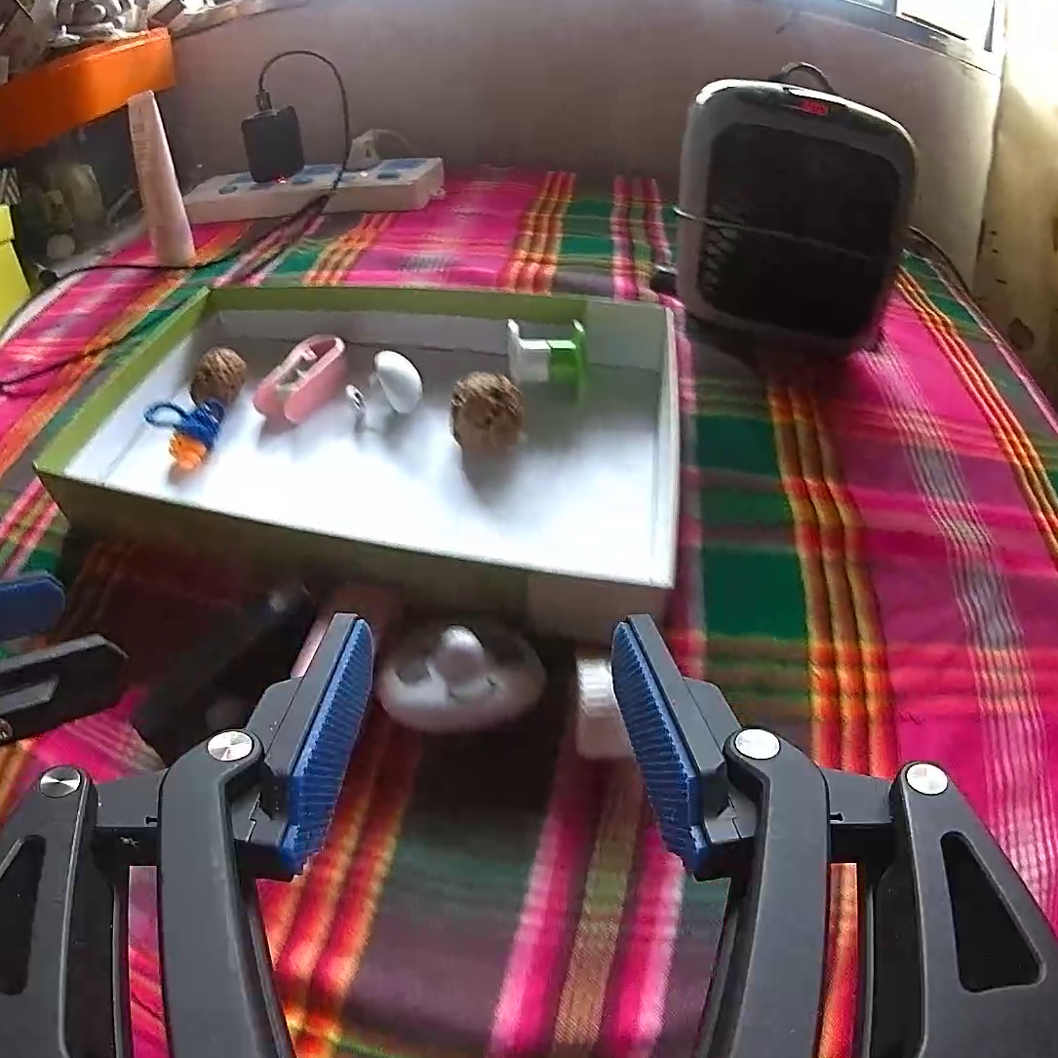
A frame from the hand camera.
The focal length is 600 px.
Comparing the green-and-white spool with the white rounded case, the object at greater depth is the green-and-white spool.
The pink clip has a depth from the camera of 26.1 centimeters.
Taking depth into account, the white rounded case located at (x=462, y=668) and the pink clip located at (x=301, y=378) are 16.6 centimeters apart.
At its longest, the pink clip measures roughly 5.0 centimeters.
